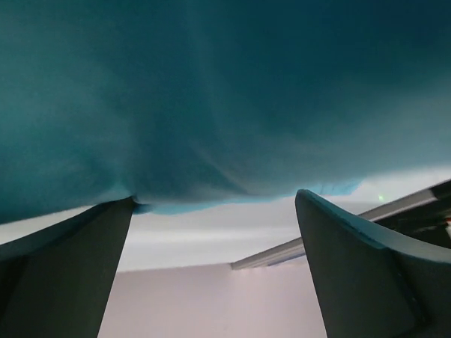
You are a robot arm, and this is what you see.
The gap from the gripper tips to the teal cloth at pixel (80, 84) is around 9 centimetres.
